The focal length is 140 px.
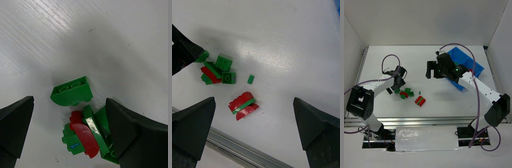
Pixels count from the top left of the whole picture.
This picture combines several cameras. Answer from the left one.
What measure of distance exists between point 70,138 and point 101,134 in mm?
41

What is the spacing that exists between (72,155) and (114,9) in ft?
0.732

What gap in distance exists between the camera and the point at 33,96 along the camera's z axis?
188mm

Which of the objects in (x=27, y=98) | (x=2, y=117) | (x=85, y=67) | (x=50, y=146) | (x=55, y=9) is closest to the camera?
(x=2, y=117)

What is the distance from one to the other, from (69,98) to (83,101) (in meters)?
0.041

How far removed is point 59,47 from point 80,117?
0.096m

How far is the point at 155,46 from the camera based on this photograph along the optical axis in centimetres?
17.8

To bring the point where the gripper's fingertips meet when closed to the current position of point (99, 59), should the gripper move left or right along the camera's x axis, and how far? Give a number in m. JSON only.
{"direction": "right", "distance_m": 0.036}

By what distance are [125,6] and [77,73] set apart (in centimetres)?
9.7

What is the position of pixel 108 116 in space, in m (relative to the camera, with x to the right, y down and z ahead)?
(0.024, 0.032, 0.138)

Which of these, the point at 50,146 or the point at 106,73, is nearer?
the point at 106,73

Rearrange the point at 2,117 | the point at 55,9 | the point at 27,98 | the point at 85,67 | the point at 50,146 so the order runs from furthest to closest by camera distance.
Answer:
the point at 50,146, the point at 85,67, the point at 55,9, the point at 27,98, the point at 2,117

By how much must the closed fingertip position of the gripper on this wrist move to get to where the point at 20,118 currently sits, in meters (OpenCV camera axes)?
(-0.037, 0.011, -0.038)

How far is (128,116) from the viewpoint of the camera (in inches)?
3.67

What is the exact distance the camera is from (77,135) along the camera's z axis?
0.581 ft

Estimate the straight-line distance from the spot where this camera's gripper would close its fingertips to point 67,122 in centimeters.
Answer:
7.1

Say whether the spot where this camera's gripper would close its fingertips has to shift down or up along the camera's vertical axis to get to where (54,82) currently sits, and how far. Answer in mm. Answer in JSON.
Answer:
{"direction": "up", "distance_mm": 20}

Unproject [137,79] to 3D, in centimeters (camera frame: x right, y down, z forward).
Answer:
(7.2, -0.6, 19.1)

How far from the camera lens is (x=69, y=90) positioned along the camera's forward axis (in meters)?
0.156

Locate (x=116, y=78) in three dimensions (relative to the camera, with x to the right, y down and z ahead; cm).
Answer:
(4.3, -0.7, 18.9)

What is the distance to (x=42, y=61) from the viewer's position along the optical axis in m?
0.174

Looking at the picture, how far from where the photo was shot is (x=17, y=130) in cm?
10.6

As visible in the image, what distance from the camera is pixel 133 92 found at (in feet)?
0.645

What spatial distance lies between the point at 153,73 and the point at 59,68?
0.409 ft

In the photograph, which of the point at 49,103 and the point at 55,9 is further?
the point at 49,103

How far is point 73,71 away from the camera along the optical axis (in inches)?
7.14
